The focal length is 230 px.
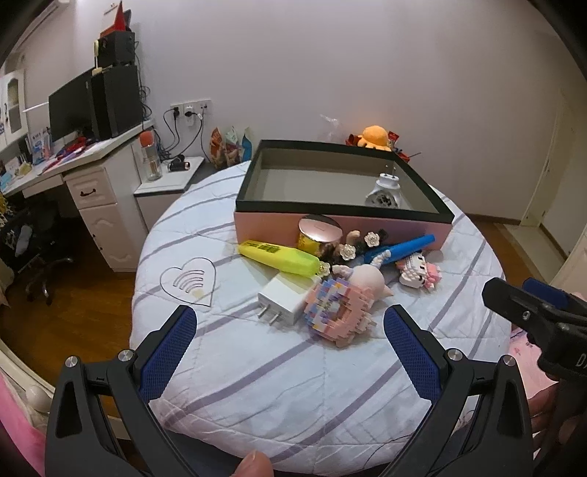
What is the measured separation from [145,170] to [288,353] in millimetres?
1188

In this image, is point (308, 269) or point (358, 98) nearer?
point (308, 269)

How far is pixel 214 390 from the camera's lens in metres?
0.142

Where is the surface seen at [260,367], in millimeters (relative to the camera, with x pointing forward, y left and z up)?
(160, 22, -101)

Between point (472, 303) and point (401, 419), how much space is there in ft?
0.571

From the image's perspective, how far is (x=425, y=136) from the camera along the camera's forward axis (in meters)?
1.181

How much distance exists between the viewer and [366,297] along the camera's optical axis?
0.589ft

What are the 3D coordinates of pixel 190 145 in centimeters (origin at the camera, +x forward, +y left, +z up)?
(118.4, 58.7, 57.5)

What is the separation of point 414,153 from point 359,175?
1.188 meters

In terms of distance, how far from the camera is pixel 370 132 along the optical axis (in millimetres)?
1045

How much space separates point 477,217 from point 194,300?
247.6 cm

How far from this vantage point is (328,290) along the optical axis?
0.180 metres

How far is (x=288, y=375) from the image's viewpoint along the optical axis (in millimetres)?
157

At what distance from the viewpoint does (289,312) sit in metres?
0.186

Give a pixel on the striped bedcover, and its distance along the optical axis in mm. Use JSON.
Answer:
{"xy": [257, 385], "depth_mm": 149}

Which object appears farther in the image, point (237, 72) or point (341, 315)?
point (237, 72)

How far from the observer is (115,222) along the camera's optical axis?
86.3 centimetres

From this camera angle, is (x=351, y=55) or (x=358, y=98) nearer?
(x=351, y=55)
